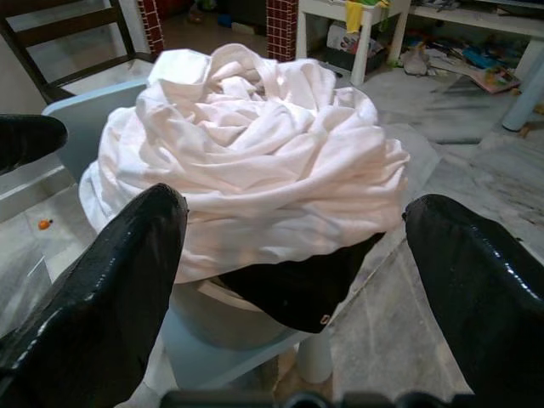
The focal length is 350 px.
1. Which is closer to where the photo was taken from, pixel 135,135 or pixel 53,144?
Options: pixel 135,135 | pixel 53,144
pixel 53,144
2. Pixel 135,135 and pixel 345,146: distance?
Options: 14.3cm | 33.8cm | 22.0cm
22.0cm
3. Compute the norm of the vector from pixel 244,294 to pixel 342,148.
Options: 8.7cm | 18.3cm
18.3cm
